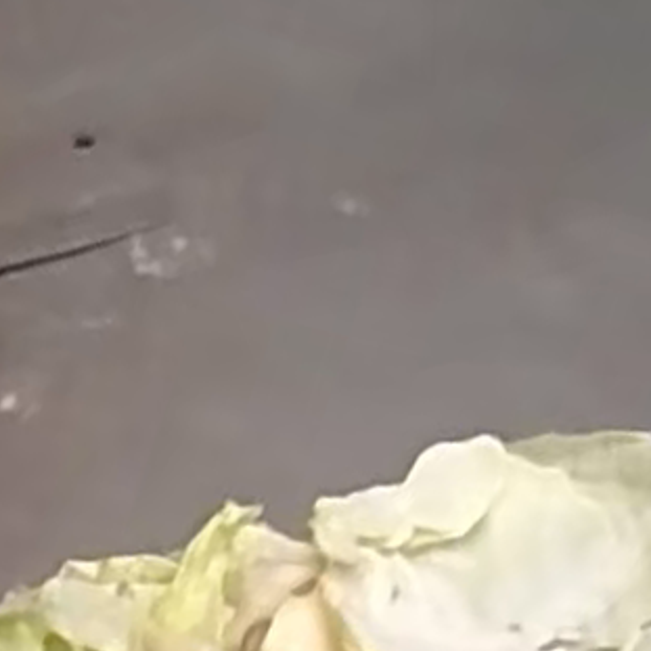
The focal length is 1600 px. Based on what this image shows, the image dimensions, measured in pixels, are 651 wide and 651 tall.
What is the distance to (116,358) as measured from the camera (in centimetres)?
73.0

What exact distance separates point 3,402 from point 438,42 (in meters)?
0.384

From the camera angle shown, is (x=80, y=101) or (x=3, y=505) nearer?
(x=3, y=505)

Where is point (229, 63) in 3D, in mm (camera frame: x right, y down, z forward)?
(-55, -150, 940)

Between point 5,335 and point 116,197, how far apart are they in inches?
4.88

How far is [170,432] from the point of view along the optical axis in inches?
26.75

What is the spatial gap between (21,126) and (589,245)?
0.323 metres

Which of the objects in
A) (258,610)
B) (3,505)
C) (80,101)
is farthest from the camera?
(80,101)

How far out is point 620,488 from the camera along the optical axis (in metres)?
0.634

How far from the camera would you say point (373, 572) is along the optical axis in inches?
22.68

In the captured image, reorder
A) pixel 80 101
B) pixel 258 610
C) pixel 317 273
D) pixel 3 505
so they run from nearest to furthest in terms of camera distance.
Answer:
pixel 258 610 → pixel 3 505 → pixel 317 273 → pixel 80 101

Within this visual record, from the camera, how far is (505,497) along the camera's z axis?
627 mm

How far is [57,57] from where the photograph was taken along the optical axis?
970mm

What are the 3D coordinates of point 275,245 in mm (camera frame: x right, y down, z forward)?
(-24, -38, 780)

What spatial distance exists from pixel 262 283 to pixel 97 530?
18.6cm

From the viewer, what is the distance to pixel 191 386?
0.714 m

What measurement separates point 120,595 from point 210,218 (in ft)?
0.868

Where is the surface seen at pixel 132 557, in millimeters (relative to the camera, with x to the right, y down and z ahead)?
(-73, 88, 604)

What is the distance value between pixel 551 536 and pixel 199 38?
450 mm

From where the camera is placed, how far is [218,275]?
2.580 feet

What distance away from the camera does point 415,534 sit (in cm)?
60.3

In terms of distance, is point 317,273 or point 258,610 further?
point 317,273

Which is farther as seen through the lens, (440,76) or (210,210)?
(440,76)
